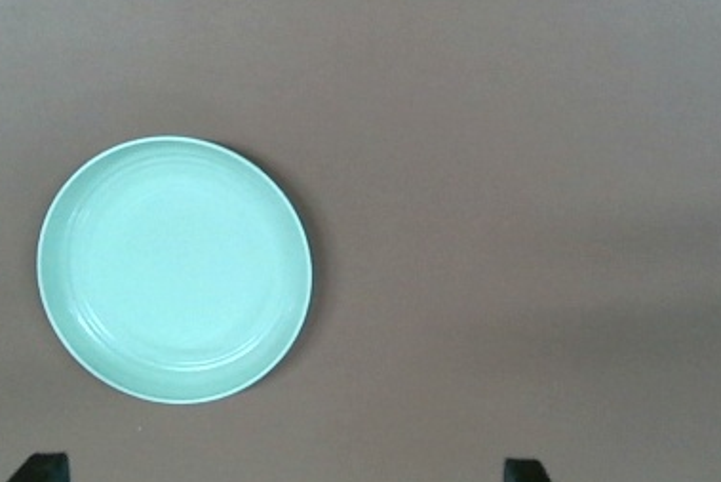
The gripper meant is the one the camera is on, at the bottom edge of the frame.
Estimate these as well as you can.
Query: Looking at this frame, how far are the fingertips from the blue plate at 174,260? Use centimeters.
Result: 40.1cm
